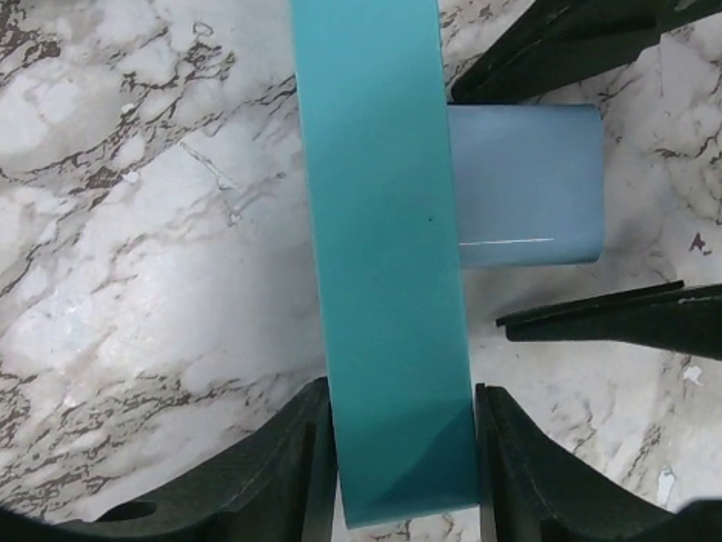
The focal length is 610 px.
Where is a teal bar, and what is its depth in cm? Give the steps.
Pixel: (364, 2)
Opposite edges: (314, 237), (455, 225)
Apparent size = √((455 - 314)² + (237 - 225)²) = 142 px
True size ≈ 3.0 cm
Depth = focal length · true size / apparent size = 610 · 3.0 / 142 = 12.9 cm
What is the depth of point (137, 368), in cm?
16.0
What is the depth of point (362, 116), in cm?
12.4
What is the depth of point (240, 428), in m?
0.169
